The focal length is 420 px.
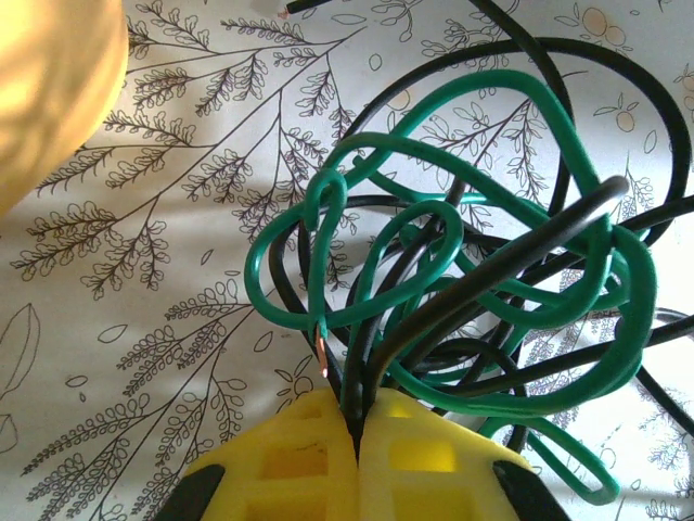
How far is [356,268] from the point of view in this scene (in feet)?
0.397

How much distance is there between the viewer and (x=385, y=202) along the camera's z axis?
12.6 cm

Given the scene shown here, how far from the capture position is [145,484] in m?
0.099

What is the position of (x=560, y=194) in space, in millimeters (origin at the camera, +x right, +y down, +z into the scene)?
(57, -18, 115)

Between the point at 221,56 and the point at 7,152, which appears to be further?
the point at 221,56

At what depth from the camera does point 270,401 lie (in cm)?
10.9

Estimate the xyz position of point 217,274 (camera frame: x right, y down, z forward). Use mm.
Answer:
(-35, 3, 112)

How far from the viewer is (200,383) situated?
0.347 ft

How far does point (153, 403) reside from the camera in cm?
10.3

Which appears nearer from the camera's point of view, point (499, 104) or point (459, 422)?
point (459, 422)

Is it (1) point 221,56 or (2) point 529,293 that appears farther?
(1) point 221,56

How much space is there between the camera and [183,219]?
11.3cm

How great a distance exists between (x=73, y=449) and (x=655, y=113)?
21.6cm

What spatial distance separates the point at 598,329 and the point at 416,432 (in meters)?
0.092

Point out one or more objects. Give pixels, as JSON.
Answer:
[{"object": "orange bin", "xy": [43, 76]}, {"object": "green cable", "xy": [434, 217]}, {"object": "black cable", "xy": [510, 255]}]

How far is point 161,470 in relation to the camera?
100 mm

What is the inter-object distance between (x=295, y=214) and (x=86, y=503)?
3.20 inches

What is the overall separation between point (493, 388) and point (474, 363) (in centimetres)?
1.4
